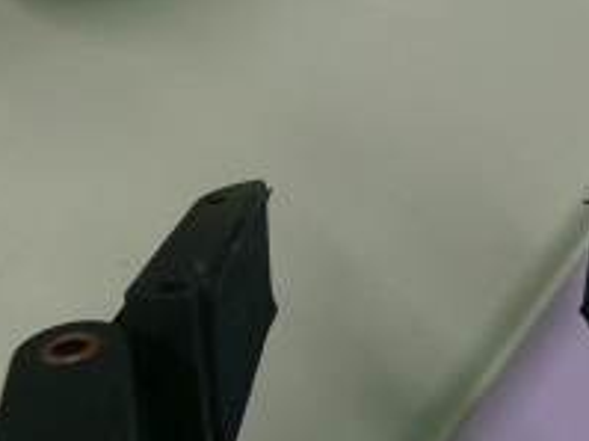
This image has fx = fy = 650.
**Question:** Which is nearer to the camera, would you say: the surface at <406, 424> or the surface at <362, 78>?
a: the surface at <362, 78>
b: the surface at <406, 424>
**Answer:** b

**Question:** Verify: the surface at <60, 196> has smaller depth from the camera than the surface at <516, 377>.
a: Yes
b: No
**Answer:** b

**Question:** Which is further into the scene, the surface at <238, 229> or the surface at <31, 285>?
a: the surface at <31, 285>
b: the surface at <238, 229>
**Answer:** a

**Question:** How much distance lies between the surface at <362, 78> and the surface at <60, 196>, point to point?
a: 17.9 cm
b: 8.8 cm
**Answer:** b

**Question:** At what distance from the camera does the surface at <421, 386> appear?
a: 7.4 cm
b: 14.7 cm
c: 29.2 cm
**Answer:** b

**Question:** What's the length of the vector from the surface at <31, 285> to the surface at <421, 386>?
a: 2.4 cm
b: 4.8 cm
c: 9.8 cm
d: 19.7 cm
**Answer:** c

